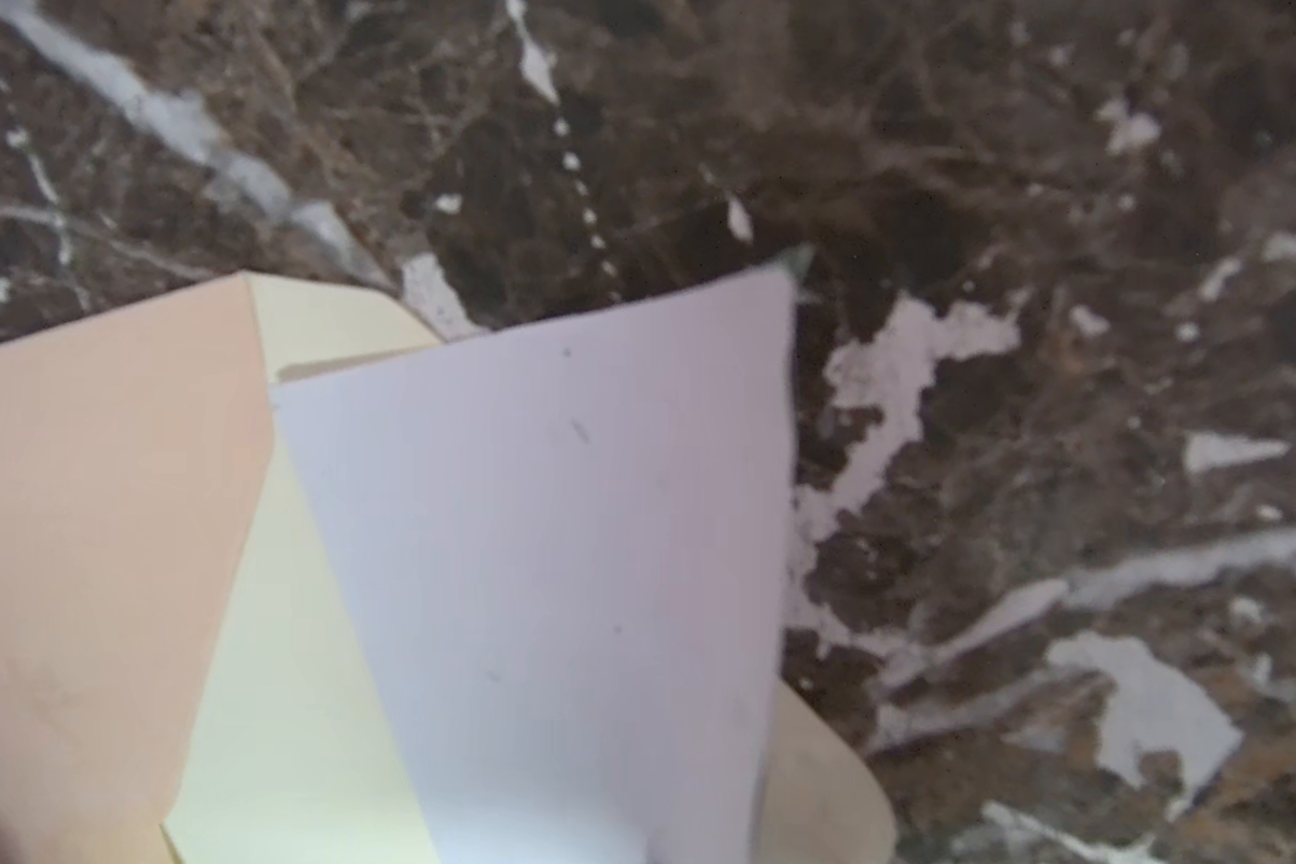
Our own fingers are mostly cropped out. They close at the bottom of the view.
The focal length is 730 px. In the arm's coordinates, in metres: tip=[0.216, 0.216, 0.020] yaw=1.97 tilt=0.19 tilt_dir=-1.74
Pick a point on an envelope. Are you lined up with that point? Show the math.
Envelope: at (13, 546)
Going straight down, the gripper lands at: (666, 795)
Offset right in the image ~ -0.096 m
Offset up in the image ~ 0.030 m
Image right, in the arm's axes = (cos(yaw), sin(yaw)) = (cos(1.97), sin(1.97)) = (-0.389, 0.921)
Image up, in the arm's axes = (-sin(yaw), cos(yaw)) = (-0.921, -0.389)
Move = offset right * image right + offset up * image up = -0.096 * (-0.389, 0.921) + 0.030 * (-0.921, -0.389) = (0.010, -0.100) m
Goal = tip + move = (0.216, 0.216) + (0.010, -0.100) = (0.226, 0.116) m
Length of the move = sqrt(0.010**2 + (-0.100)**2) = 0.100 m
Lined up (within 0.02 m)? 0.100 >= 0.02, so no
